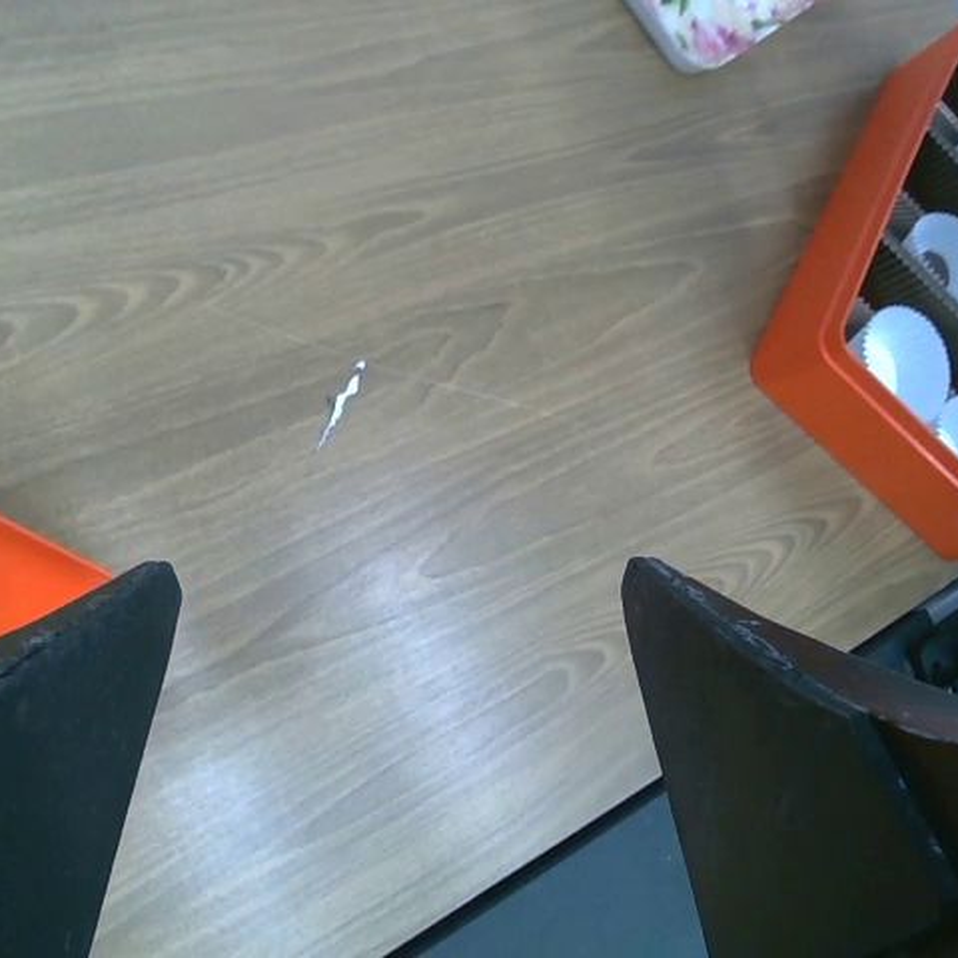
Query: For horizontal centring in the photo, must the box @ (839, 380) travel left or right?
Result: left
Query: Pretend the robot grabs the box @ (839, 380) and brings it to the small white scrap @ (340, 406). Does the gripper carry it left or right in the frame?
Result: left
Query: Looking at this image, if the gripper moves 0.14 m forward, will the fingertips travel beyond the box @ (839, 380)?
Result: no
